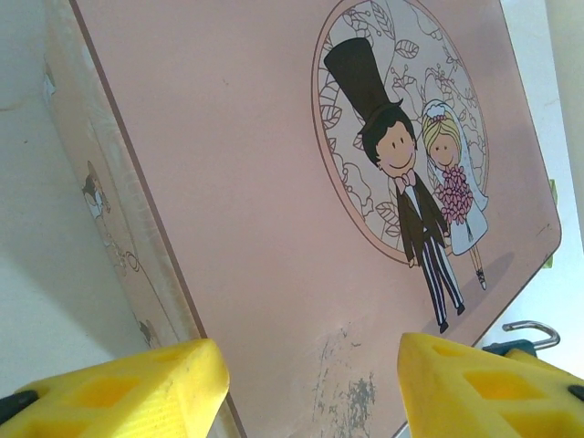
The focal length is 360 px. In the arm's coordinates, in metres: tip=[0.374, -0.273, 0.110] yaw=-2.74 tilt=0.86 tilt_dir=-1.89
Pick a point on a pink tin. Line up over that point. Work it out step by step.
Pink tin: at (256, 182)
Going straight down, the gripper lands at: (282, 347)
Gap right in the image ≈ -0.009 m
Gap up in the image ≈ 0.045 m
Image right, in the arm's axes = (cos(yaw), sin(yaw)) = (cos(-2.74), sin(-2.74)) = (-0.920, -0.391)
Image up, in the arm's axes = (-sin(yaw), cos(yaw)) = (0.391, -0.920)
Move = gap right · image right + gap up · image up = -0.009 · (-0.920, -0.391) + 0.045 · (0.391, -0.920) = (0.026, -0.038) m
Goal = tip + move = (0.374, -0.273) + (0.026, -0.038) = (0.400, -0.311) m
Distance to move = √(0.026² + (-0.038)²) = 0.046 m
Lined up already (within 0.02 m)? 0.046 ≥ 0.02, so no
